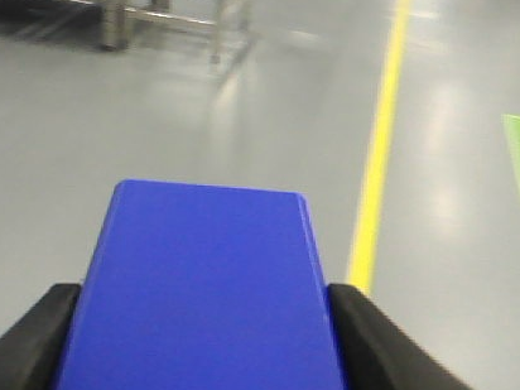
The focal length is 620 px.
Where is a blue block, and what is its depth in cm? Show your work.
Location: (200, 384)
Endpoints: (68, 338), (333, 338)
Span in pixels = 333 - 68 = 265 px
Real span ≈ 4.2 cm
Depth = focal length × real span / span in pixels = 620 × 4.2 / 265 = 9.8 cm
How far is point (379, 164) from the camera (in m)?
2.22
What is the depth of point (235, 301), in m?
0.11
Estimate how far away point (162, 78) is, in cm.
276.2
